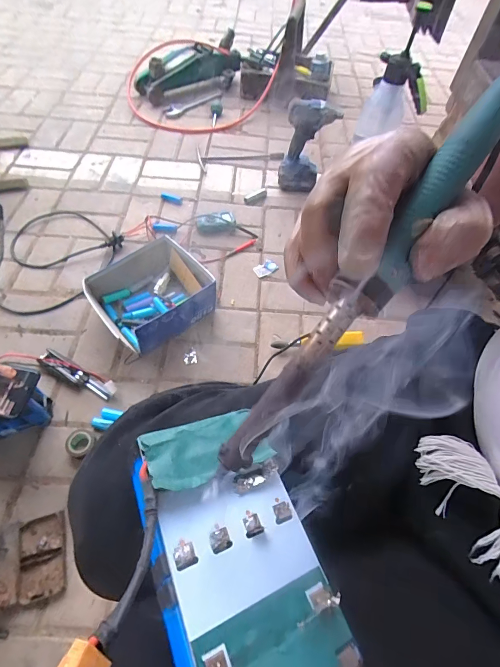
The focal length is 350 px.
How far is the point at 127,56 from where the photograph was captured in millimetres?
1662

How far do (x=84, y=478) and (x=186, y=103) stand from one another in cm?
145.0

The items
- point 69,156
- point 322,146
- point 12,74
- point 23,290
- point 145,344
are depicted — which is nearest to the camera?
point 145,344

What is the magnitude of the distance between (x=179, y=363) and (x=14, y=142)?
96.9 centimetres

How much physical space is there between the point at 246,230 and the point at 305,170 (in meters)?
0.27

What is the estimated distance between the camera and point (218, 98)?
1355 millimetres

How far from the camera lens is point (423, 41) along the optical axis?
1489mm

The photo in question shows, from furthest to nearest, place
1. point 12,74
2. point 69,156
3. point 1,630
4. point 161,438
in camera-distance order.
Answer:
point 12,74, point 69,156, point 1,630, point 161,438

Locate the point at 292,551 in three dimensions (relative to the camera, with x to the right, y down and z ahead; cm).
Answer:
(2.1, 11.0, 17.8)

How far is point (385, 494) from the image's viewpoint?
0.951 ft

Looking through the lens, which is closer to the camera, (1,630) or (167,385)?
(1,630)

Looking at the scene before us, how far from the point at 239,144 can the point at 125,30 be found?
1.14 meters

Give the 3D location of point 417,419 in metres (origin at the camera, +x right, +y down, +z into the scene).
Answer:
(0.154, 0.079, 0.322)

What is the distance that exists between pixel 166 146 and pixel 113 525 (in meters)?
1.22

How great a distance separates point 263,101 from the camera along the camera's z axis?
4.430 ft

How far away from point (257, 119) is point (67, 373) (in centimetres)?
114.9

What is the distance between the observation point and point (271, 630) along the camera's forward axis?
0.496ft

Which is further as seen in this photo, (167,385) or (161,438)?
(167,385)

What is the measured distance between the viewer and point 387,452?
1.012 ft

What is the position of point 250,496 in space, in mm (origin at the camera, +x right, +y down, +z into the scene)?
(0, 88, 188)

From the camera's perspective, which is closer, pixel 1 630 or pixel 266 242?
pixel 1 630

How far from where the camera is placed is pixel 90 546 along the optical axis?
22.0cm

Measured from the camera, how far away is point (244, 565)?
0.17 metres
